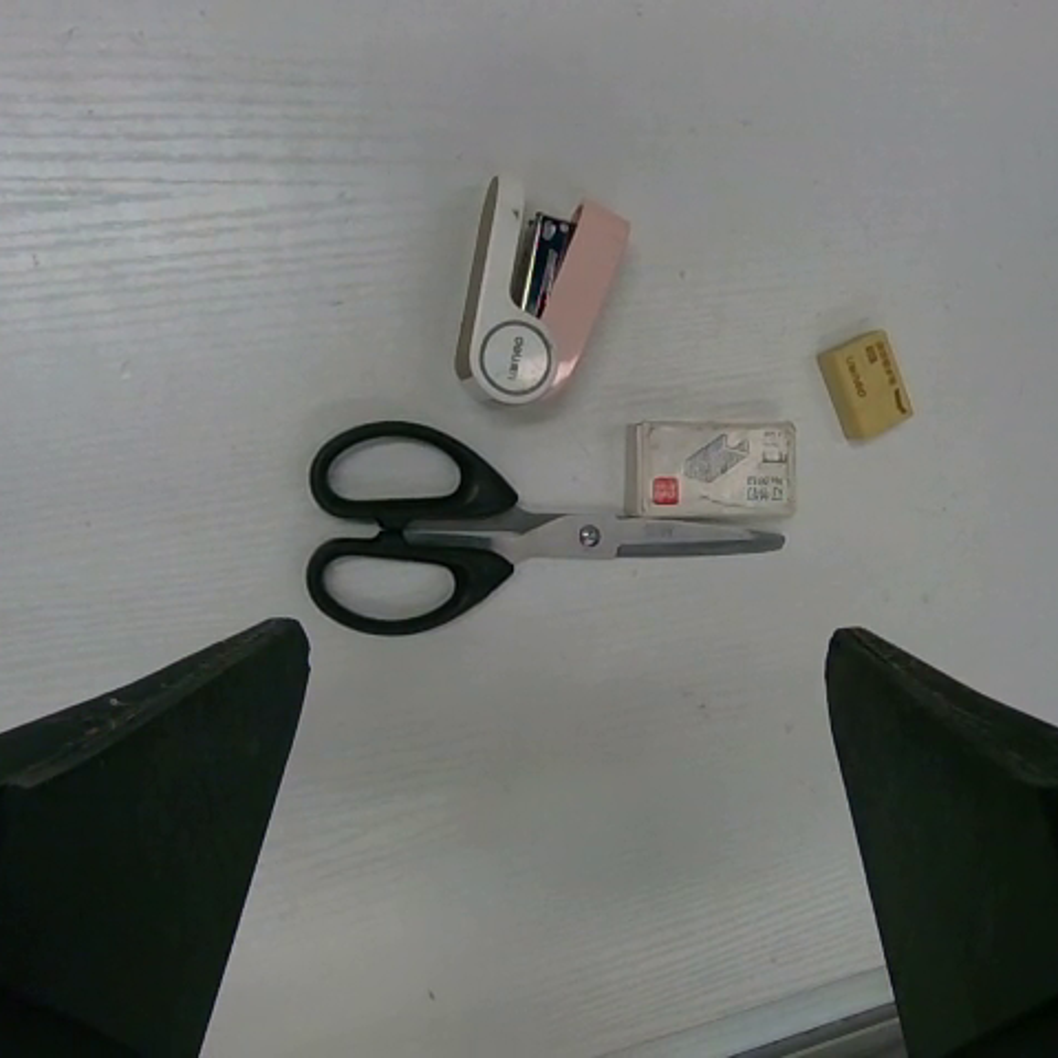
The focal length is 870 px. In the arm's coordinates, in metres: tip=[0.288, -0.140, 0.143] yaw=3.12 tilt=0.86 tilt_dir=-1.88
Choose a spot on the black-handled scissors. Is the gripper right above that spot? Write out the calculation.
Black-handled scissors: pixel (472, 530)
Going straight down, the gripper lands at: (452, 570)
Offset right in the picture ≈ 0.006 m
Offset up in the picture ≈ 0.012 m
Picture right, in the arm's axes = (cos(yaw), sin(yaw)) = (cos(3.12), sin(3.12)) = (-1.000, 0.022)
Picture up, in the arm's axes = (-sin(yaw), cos(yaw)) = (-0.022, -1.000)
Move = offset right * picture right + offset up * picture up = 0.006 * (-1.000, 0.022) + 0.012 * (-0.022, -1.000) = (-0.006, -0.012) m
Target = tip + move = (0.288, -0.140) + (-0.006, -0.012) = (0.282, -0.152) m
Length of the move = sqrt((-0.006)^2 + (-0.012)^2) = 0.013 m
Lined up (within 0.02 m)? 0.013 < 0.02, so yes
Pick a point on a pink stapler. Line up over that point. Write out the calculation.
Pink stapler: pixel (541, 276)
Going straight down, the gripper lands at: (452, 570)
Offset right in the picture ≈ 0.022 m
Offset up in the picture ≈ 0.085 m
Picture right, in the arm's axes = (cos(yaw), sin(yaw)) = (cos(3.12), sin(3.12)) = (-1.000, 0.022)
Picture up, in the arm's axes = (-sin(yaw), cos(yaw)) = (-0.022, -1.000)
Move = offset right * picture right + offset up * picture up = 0.022 * (-1.000, 0.022) + 0.085 * (-0.022, -1.000) = (-0.024, -0.085) m
Target = tip + move = (0.288, -0.140) + (-0.024, -0.085) = (0.264, -0.225) m
Length of the move = sqrt((-0.024)^2 + (-0.085)^2) = 0.088 m
Lined up already (within 0.02 m)? 0.088 >= 0.02, so no
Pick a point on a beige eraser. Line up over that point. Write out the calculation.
Beige eraser: pixel (862, 380)
Going straight down, the gripper lands at: (452, 570)
Offset right in the picture ≈ 0.136 m
Offset up in the picture ≈ 0.062 m
Picture right, in the arm's axes = (cos(yaw), sin(yaw)) = (cos(3.12), sin(3.12)) = (-1.000, 0.022)
Picture up, in the arm's axes = (-sin(yaw), cos(yaw)) = (-0.022, -1.000)
Move = offset right * picture right + offset up * picture up = 0.136 * (-1.000, 0.022) + 0.062 * (-0.022, -1.000) = (-0.137, -0.059) m
Target = tip + move = (0.288, -0.140) + (-0.137, -0.059) = (0.151, -0.199) m
Length of the move = sqrt((-0.137)^2 + (-0.059)^2) = 0.149 m
Lined up already (within 0.02 m)? 0.149 >= 0.02, so no
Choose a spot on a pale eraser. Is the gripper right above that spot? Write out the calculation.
Pale eraser: pixel (686, 468)
Going straight down, the gripper lands at: (452, 570)
Offset right in the picture ≈ 0.071 m
Offset up in the picture ≈ 0.032 m
Picture right, in the arm's axes = (cos(yaw), sin(yaw)) = (cos(3.12), sin(3.12)) = (-1.000, 0.022)
Picture up, in the arm's axes = (-sin(yaw), cos(yaw)) = (-0.022, -1.000)
Move = offset right * picture right + offset up * picture up = 0.071 * (-1.000, 0.022) + 0.032 * (-0.022, -1.000) = (-0.072, -0.030) m
Target = tip + move = (0.288, -0.140) + (-0.072, -0.030) = (0.216, -0.170) m
Length of the move = sqrt((-0.072)^2 + (-0.030)^2) = 0.078 m
Lined up (within 0.02 m)? 0.078 >= 0.02, so no
